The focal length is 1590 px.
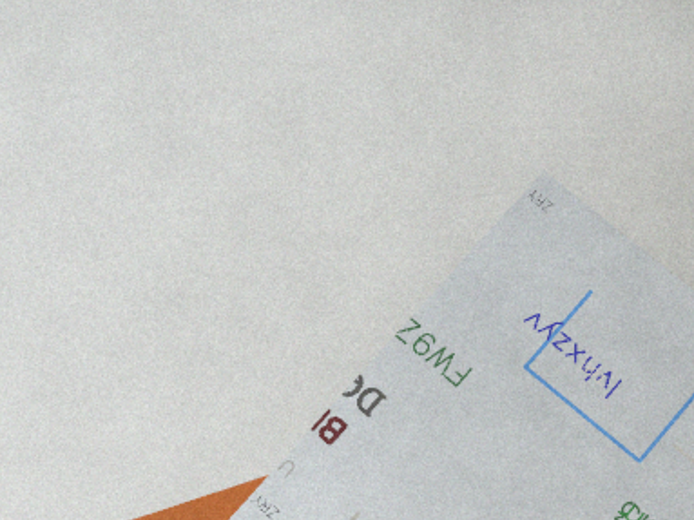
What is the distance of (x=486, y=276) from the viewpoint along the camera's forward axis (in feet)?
2.500

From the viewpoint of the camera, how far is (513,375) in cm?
74.6

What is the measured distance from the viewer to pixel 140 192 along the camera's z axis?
77.7 cm

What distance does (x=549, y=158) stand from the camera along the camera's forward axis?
2.570 feet

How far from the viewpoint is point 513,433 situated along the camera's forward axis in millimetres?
737
